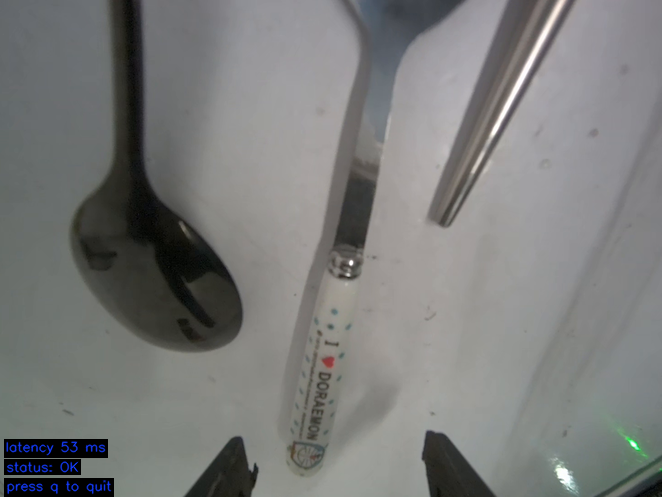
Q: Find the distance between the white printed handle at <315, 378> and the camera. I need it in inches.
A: 3.5 inches
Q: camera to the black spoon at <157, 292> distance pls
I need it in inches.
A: 3.2 inches
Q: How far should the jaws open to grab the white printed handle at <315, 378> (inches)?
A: 0.5 inches
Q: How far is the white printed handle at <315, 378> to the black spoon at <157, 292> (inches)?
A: 1.9 inches
